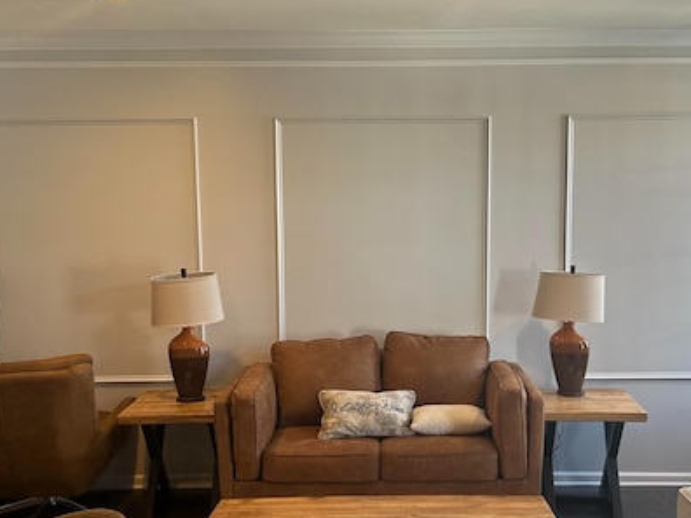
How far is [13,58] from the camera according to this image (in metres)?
4.06

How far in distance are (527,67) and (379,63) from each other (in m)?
0.80

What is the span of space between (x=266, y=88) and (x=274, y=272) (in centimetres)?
100

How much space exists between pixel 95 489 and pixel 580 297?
284 centimetres

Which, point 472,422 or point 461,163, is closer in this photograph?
point 472,422

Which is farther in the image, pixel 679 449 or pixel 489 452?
pixel 679 449

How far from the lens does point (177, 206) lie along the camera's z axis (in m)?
4.05

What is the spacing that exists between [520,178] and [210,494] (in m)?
2.41

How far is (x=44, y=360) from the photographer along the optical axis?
12.5 ft

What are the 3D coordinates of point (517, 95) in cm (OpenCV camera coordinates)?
(93, -89, 392)

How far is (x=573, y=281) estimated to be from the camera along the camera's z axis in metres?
3.53

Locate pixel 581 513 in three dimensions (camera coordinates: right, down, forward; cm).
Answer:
(119, 128, 351)

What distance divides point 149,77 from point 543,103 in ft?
6.99

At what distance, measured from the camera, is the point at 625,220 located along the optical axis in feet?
12.7

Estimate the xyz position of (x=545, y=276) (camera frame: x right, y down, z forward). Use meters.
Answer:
(1.02, 0.09, 3.64)

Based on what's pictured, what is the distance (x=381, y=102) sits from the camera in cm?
397

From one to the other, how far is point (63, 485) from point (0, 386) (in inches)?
21.9

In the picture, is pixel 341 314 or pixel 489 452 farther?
pixel 341 314

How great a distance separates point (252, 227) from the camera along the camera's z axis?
4030 millimetres

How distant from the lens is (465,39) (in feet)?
12.8

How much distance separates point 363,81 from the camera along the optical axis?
3.97 m
